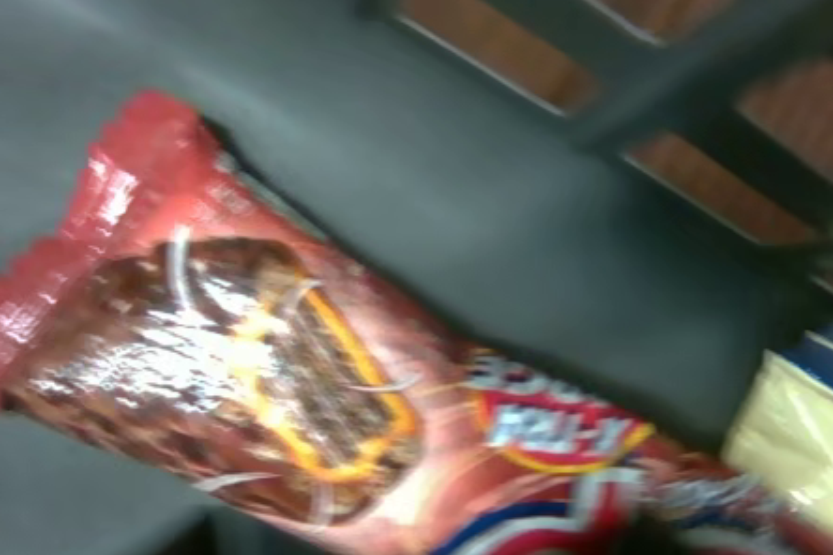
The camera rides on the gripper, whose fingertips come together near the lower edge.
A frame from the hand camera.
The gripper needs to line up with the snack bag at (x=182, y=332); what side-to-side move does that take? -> For the snack bag at (x=182, y=332): 3.0 cm left.
